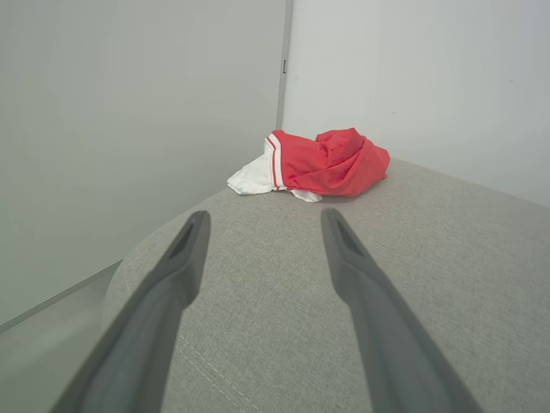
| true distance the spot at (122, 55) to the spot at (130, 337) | 52.5 cm |
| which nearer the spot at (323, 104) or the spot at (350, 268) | the spot at (350, 268) |
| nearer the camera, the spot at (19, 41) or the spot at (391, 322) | the spot at (391, 322) |
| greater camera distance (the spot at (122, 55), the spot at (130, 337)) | the spot at (122, 55) |
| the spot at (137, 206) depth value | 58.6 cm |
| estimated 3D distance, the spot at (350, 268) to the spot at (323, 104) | 80.8 cm |
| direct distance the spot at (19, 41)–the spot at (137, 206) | 32.8 cm |
